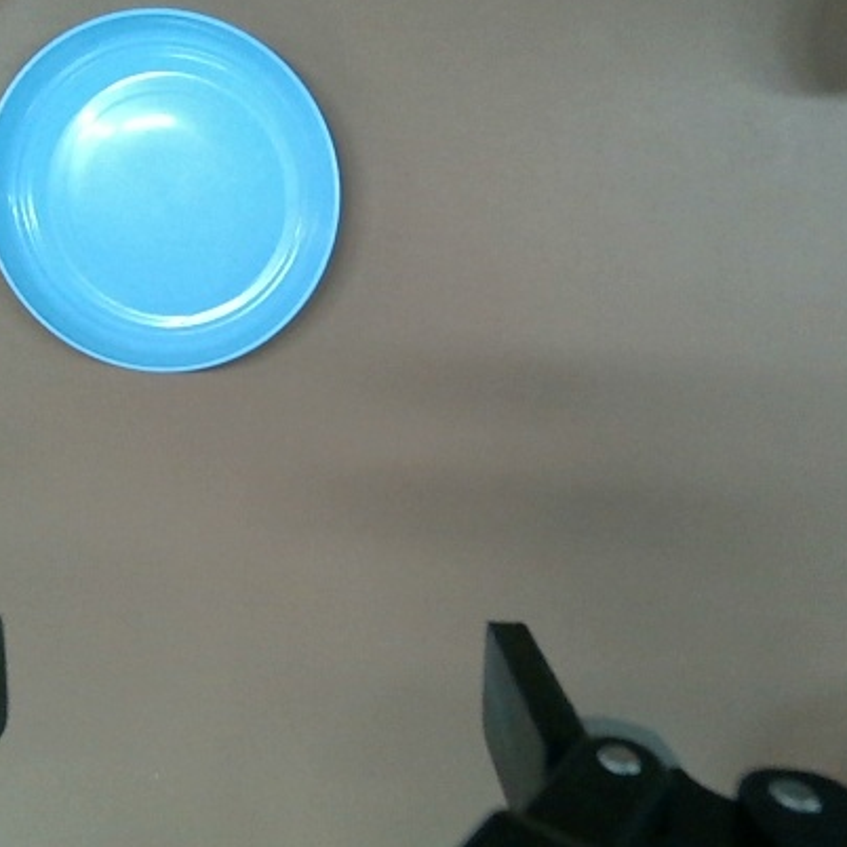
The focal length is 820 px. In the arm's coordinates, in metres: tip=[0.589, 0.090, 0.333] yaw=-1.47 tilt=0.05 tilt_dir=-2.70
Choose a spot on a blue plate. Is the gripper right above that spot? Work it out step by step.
Blue plate: pixel (159, 186)
Where the gripper would land: (273, 353)
Offset right in the picture ≈ -0.063 m
Offset up in the picture ≈ 0.101 m
Picture right, in the arm's axes = (cos(yaw), sin(yaw)) = (cos(-1.47), sin(-1.47)) = (0.101, -0.995)
Picture up, in the arm's axes = (-sin(yaw), cos(yaw)) = (0.995, 0.101)
Move = offset right × picture right + offset up × picture up = -0.063 × (0.101, -0.995) + 0.101 × (0.995, 0.101) = (0.094, 0.073) m
New position = tip + move = (0.589, 0.090) + (0.094, 0.073) = (0.683, 0.163) m
Length of the move = √(0.094² + 0.073²) = 0.119 m
Lined up (within 0.02 m)? 0.119 ≥ 0.02, so no
